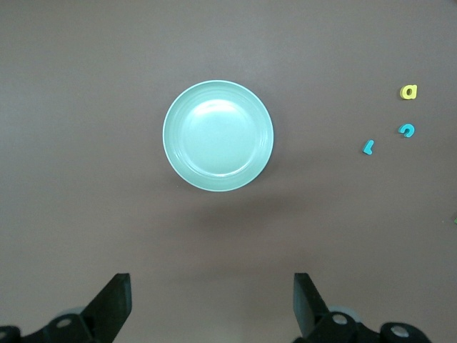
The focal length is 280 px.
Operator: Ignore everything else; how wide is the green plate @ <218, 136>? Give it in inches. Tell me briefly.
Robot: 7.8in
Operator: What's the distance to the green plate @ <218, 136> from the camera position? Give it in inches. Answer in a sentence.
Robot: It's roughly 19.9in from the lens.
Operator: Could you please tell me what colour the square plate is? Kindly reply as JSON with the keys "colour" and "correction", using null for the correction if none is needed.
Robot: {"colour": "mint green", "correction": "The plate is round, not square."}
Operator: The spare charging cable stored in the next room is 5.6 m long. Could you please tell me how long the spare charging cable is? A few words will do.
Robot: 5.6 m long
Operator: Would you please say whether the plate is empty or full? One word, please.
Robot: Empty
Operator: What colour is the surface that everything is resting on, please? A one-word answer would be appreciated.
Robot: Grey
